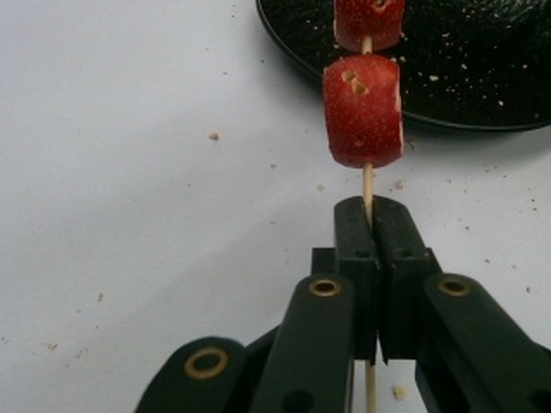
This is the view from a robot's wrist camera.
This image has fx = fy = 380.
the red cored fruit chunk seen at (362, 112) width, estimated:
1.8 cm
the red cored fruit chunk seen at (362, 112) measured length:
2.5 cm
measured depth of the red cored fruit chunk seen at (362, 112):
8.8 cm
